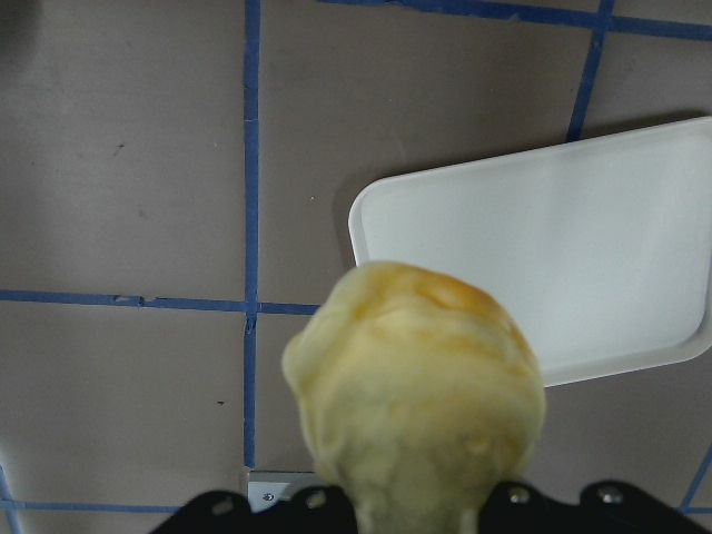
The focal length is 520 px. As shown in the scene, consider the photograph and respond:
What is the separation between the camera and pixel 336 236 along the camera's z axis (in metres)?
0.41

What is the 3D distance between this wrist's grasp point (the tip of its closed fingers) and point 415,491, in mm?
36

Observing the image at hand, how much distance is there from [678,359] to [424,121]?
0.33 meters

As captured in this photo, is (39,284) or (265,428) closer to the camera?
(39,284)

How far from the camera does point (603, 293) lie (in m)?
0.44

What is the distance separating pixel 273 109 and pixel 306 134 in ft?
0.09

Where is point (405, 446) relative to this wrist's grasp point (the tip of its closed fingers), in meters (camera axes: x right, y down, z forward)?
(0.000, -0.013, -0.031)

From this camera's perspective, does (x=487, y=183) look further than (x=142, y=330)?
No

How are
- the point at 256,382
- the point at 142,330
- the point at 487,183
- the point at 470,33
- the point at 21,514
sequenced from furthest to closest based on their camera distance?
the point at 21,514, the point at 256,382, the point at 142,330, the point at 487,183, the point at 470,33

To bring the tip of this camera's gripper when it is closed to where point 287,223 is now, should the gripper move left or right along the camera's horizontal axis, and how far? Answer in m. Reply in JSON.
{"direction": "left", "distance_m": 0.067}

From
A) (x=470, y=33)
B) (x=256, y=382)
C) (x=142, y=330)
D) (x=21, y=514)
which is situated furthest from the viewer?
(x=21, y=514)

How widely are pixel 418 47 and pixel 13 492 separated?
0.56 m

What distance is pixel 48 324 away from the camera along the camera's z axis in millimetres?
430

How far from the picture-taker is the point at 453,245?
41.4cm

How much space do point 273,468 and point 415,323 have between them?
0.42m

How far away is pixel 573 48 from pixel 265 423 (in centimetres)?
40.2

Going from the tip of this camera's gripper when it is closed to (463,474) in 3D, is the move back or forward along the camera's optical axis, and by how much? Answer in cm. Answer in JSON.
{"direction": "back", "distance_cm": 3.5}

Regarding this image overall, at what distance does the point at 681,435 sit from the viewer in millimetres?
521

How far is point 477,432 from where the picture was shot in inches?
5.22

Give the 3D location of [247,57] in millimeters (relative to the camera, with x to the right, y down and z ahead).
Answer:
(-75, -142, 351)

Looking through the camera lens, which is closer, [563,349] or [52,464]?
[563,349]

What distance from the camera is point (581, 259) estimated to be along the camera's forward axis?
1.399 feet

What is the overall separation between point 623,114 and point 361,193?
20.2 centimetres

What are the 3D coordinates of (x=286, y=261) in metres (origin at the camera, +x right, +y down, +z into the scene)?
(-0.058, -0.004, 0.417)

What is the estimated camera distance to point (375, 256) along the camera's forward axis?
0.41m

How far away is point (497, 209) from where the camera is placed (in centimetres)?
40.3

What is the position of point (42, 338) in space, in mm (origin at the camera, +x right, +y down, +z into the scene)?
(-267, 61, 436)
